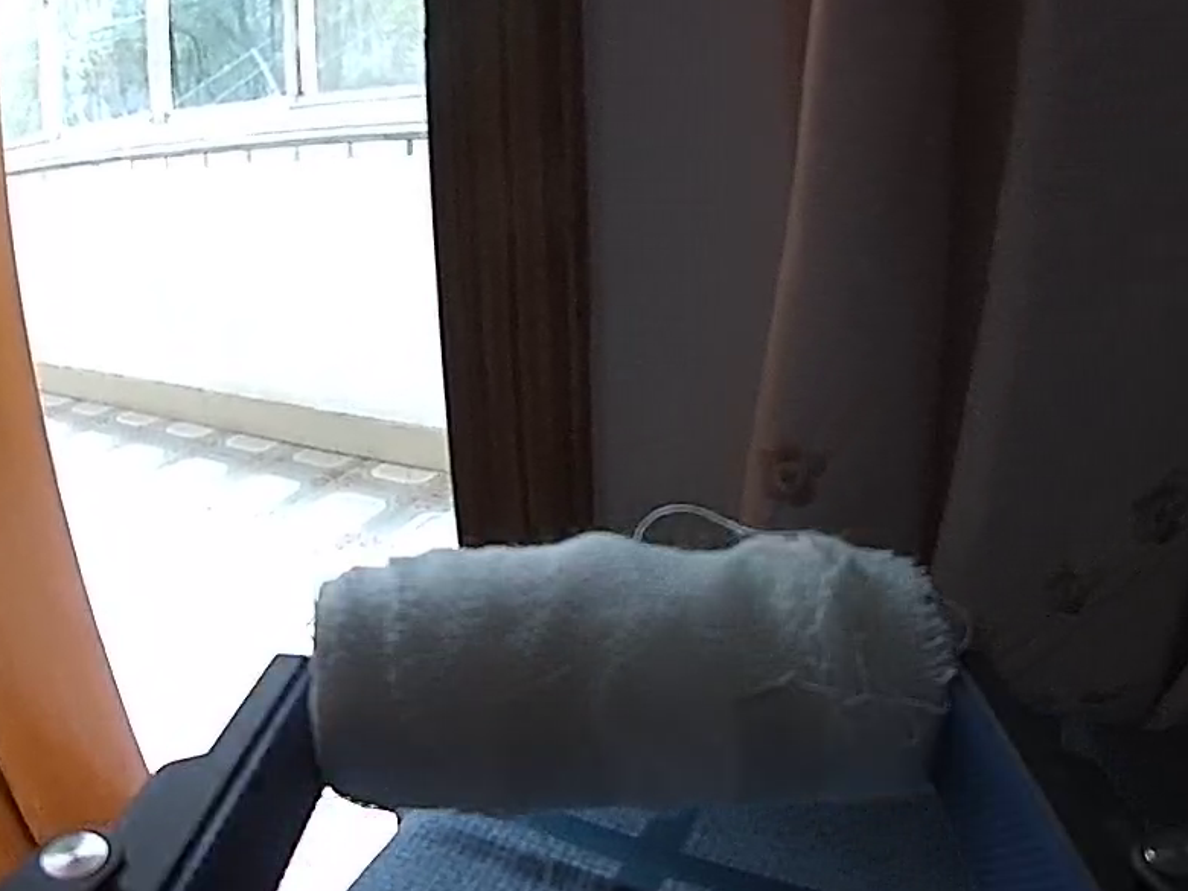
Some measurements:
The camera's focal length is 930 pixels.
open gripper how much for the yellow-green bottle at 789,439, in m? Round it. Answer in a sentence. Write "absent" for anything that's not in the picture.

absent

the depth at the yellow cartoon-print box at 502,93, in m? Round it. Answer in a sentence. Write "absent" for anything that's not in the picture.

absent

